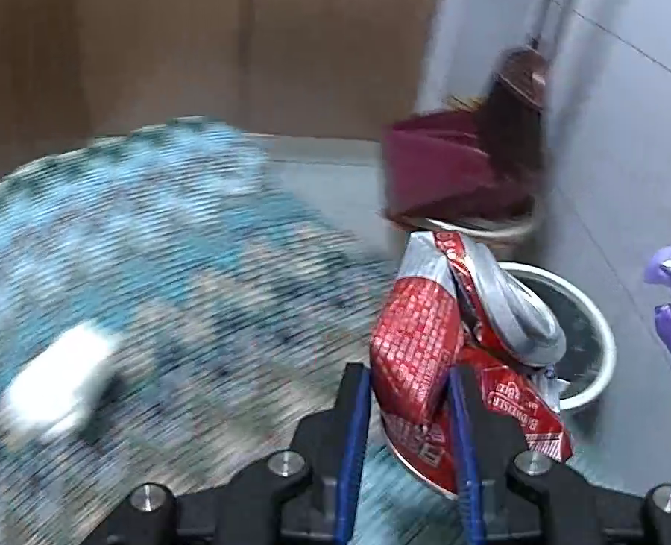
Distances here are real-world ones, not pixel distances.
Prompt: What's the straight distance from the point at x=326, y=166 over to the point at x=107, y=480?
Response: 114.4 cm

Prompt: Find the depth of the point at x=107, y=480.
Response: 19.6 cm

Prompt: Estimate depth: the point at x=326, y=166.
Response: 126.4 cm

